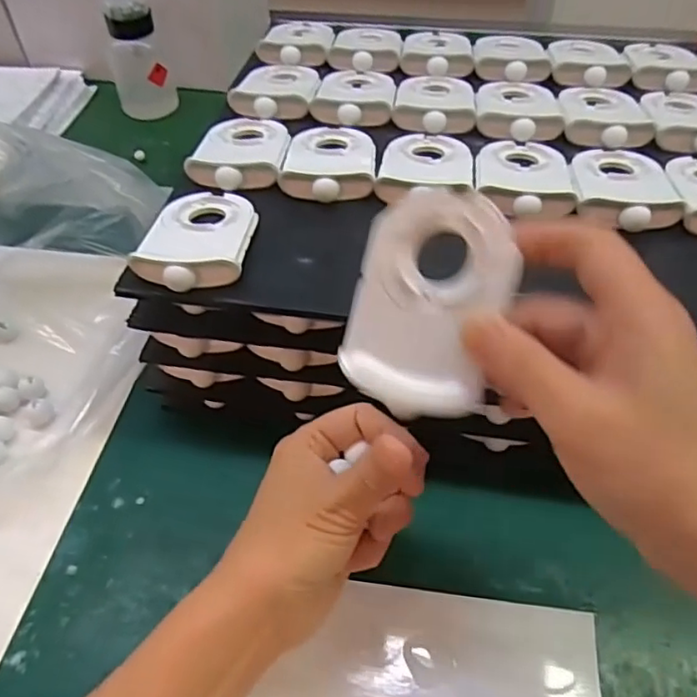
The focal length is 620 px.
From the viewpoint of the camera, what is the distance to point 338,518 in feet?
0.86

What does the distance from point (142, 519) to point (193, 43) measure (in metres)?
0.55

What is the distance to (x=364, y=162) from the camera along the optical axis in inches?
15.69

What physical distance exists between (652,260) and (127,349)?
33.0cm

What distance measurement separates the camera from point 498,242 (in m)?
0.23

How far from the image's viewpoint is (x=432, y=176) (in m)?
0.39

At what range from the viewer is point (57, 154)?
0.42 meters

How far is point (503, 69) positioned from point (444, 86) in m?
0.05

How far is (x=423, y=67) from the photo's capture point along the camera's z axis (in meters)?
0.49

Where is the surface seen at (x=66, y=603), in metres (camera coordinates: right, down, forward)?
(-0.149, 0.135, 0.327)

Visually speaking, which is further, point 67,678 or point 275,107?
point 275,107

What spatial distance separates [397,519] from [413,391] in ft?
0.27

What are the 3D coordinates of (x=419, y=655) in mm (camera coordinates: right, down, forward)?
(35, 152, 305)

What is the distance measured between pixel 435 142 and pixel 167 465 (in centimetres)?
27.5

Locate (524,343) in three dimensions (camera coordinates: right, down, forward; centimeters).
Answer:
(6.3, -0.2, 22.0)

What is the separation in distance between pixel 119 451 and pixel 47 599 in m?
0.10

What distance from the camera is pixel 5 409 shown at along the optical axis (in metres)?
0.40

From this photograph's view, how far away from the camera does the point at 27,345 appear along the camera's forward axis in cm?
45.4

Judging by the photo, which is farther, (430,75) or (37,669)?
(430,75)

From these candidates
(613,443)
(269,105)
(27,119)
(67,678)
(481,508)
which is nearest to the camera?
(613,443)

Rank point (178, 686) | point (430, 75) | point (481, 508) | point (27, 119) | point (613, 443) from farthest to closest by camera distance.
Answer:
point (27, 119)
point (430, 75)
point (481, 508)
point (178, 686)
point (613, 443)

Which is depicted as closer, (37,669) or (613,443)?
(613,443)

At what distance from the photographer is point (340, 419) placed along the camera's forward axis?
0.30m
